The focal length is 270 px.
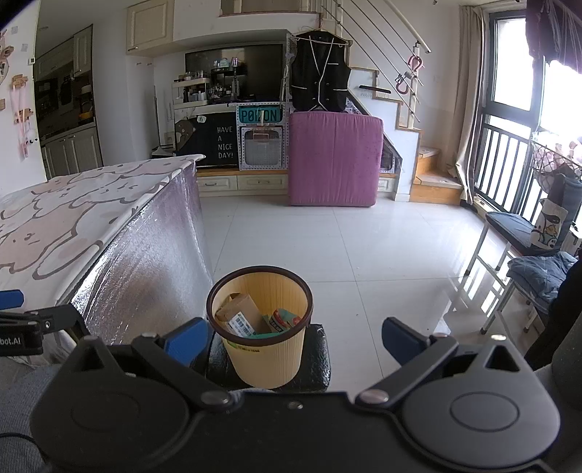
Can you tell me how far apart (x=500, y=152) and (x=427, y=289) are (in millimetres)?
1707

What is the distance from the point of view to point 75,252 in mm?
321

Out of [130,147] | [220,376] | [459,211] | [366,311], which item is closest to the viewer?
[220,376]

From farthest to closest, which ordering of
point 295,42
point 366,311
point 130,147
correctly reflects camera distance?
1. point 130,147
2. point 295,42
3. point 366,311

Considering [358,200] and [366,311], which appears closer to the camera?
[366,311]

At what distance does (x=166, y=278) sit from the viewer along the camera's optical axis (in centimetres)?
59.4

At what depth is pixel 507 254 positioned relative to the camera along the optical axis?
4.643 ft

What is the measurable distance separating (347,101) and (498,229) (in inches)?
57.18

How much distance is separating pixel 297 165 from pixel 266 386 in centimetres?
166.6

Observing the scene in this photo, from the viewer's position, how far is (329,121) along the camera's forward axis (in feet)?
6.015

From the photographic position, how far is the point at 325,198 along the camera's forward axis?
6.986ft

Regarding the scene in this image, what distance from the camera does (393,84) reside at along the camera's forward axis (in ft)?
5.910

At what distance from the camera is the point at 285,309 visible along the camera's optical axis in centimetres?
72.5

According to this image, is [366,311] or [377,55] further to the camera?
[377,55]

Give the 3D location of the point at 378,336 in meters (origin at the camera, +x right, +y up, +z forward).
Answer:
(0.359, -0.367, 1.132)

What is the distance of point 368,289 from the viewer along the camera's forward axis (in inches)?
54.91

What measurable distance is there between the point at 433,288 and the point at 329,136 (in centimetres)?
128.9

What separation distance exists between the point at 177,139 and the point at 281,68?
45.27 inches

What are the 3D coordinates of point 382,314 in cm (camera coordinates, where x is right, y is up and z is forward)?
(40.4, -29.5, 123.6)

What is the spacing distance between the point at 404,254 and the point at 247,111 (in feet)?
5.225

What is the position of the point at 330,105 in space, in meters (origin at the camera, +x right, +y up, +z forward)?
(0.250, 1.140, 1.865)

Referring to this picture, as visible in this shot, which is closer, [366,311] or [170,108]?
[366,311]

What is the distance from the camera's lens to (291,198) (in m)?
2.142
